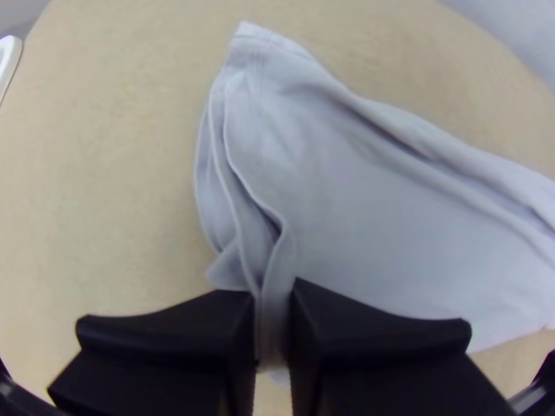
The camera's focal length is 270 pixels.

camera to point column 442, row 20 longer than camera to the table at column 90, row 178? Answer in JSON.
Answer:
{"answer": true}
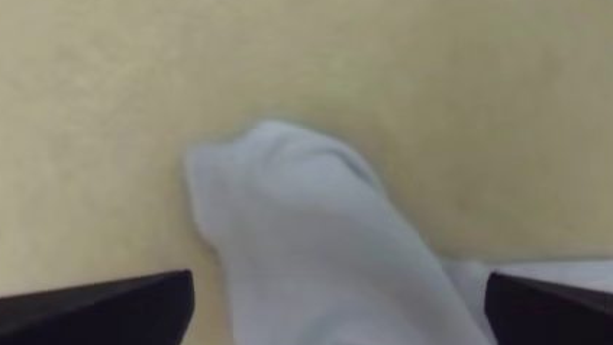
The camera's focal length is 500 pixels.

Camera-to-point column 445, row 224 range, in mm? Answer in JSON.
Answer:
{"answer_mm": 178}
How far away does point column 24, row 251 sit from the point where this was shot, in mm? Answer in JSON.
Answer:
{"answer_mm": 151}
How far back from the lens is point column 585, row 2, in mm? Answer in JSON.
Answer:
{"answer_mm": 208}
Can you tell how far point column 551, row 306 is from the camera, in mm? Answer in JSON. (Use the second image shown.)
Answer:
{"answer_mm": 78}
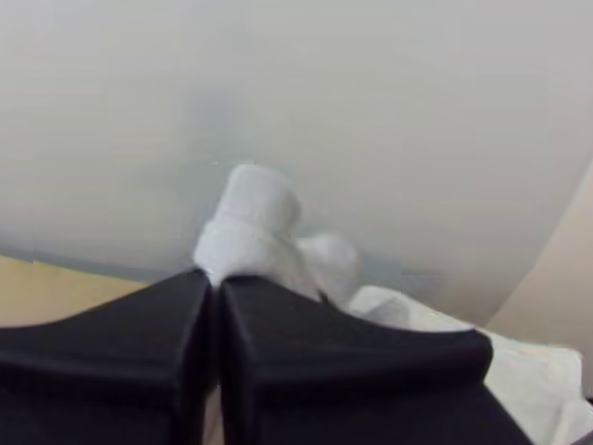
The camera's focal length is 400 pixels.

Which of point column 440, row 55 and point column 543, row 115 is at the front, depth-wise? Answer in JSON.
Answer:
{"answer": "point column 440, row 55"}
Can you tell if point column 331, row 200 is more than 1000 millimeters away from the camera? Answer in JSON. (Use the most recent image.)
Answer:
{"answer": false}
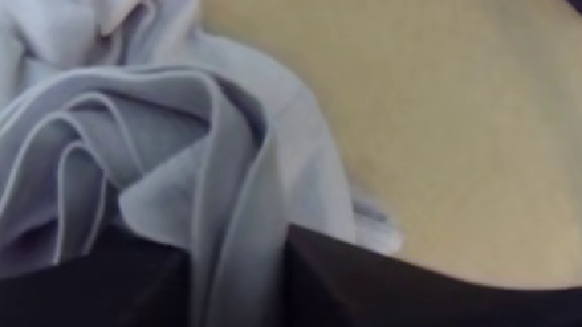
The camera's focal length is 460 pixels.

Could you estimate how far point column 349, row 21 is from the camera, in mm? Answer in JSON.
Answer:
{"answer_mm": 273}
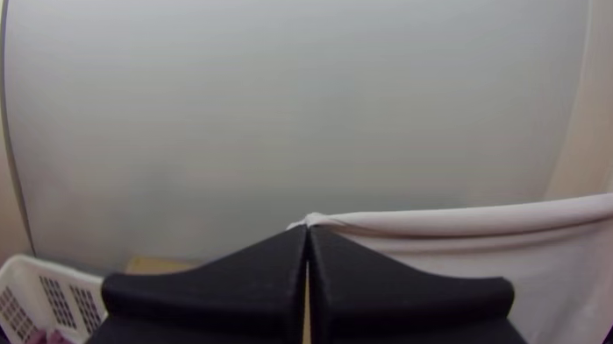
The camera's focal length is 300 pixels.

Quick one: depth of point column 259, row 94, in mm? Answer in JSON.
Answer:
{"answer_mm": 581}
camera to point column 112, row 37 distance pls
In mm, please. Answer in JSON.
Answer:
{"answer_mm": 511}
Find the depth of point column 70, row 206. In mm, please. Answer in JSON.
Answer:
{"answer_mm": 653}
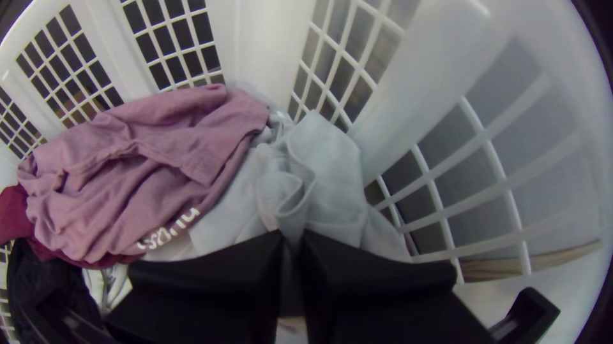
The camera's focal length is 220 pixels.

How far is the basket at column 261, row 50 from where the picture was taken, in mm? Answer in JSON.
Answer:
{"answer_mm": 188}
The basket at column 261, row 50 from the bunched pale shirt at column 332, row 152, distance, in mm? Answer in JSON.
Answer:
{"answer_mm": 135}
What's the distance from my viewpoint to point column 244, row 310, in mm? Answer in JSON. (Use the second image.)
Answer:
{"answer_mm": 162}
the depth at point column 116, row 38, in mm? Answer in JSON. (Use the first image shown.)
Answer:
{"answer_mm": 139}
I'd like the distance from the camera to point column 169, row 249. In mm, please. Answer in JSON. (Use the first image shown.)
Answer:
{"answer_mm": 131}
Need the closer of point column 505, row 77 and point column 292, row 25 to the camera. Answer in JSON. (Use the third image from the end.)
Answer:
{"answer": "point column 292, row 25"}
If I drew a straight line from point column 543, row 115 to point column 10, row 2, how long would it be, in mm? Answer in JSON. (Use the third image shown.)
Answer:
{"answer_mm": 698}
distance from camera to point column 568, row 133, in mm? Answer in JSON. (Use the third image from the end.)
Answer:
{"answer_mm": 347}
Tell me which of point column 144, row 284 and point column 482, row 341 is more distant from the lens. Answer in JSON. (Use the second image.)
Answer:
{"answer": "point column 482, row 341"}
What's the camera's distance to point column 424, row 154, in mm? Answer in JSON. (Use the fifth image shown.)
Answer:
{"answer_mm": 642}
